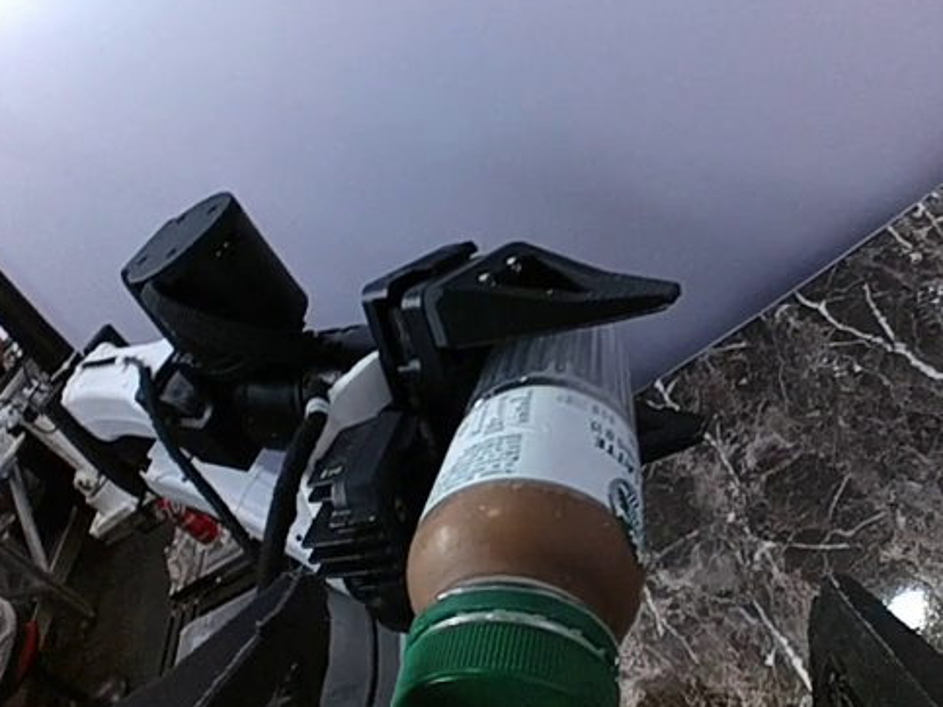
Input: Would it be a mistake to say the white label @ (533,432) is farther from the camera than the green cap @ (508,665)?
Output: no
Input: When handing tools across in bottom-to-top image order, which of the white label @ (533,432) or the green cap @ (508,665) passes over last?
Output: the white label
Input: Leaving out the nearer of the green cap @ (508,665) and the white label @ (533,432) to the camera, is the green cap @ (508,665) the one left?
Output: no
